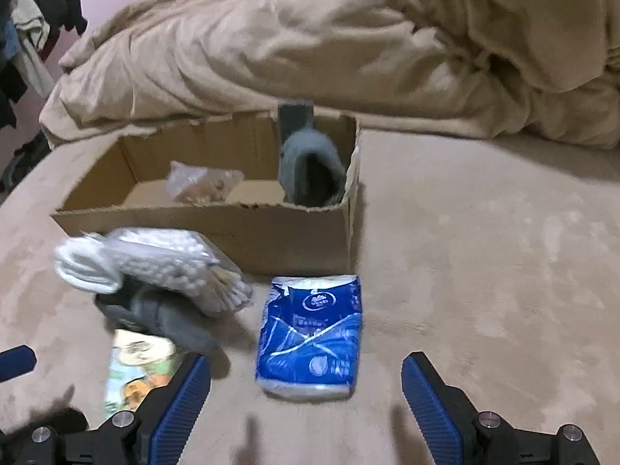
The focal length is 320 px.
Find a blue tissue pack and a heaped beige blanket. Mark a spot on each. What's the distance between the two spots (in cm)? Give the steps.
Blue tissue pack: pixel (311, 318), depth ≈ 17.4 cm
Heaped beige blanket: pixel (476, 37), depth ≈ 25.8 cm
Offset in the image plane ≈ 36.9 cm
Depth offset = 25.8 - 17.4 = 8.4 cm
Total distance = √(offset in the image plane² + depth offset²) = √(36.9² + 8.4²) = 37.8 cm
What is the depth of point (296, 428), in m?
0.160
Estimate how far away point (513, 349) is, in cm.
16.5
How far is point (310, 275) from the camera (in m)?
0.210
